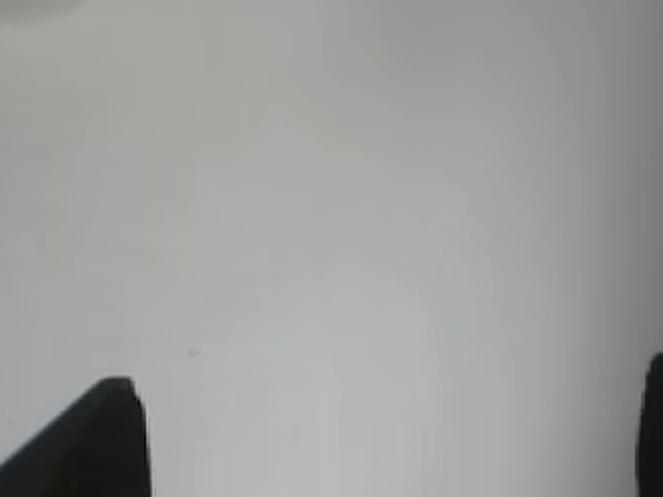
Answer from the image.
- How far do you reckon the spot at x=311, y=57 is from the spot at x=451, y=151 (millimeters)? Return JSON.
- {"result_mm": 57}
- Estimate the distance between the camera and the spot at x=369, y=333. Give it in millimeters. Return JSON.
- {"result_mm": 340}
- how far away is the spot at x=369, y=333 from the spot at x=635, y=145
Give it in millimeters. Return JSON.
- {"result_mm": 111}
- Tell me if the spot at x=311, y=57 is beyond 260 millimetres from the camera. Return JSON.
- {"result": true}
- How far does the spot at x=223, y=177 sit from the spot at x=75, y=17 (millimeters)? Return JSON.
- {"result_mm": 73}
- What's the camera depth reading for the spot at x=445, y=39 (millimeters)? Return JSON.
- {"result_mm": 325}
- What's the distance from my viewpoint to the spot at x=451, y=151 (millimeters)? Return JSON.
- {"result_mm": 329}
